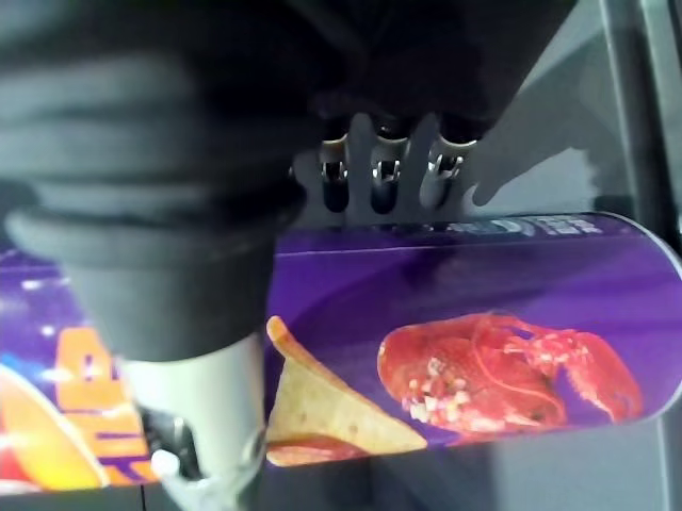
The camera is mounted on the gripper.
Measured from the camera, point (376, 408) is 4 in away.
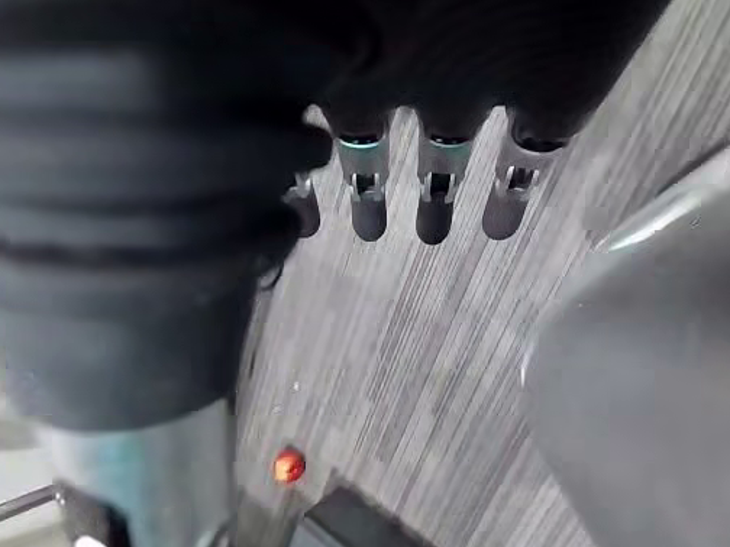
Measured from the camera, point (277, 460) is 30 in away.
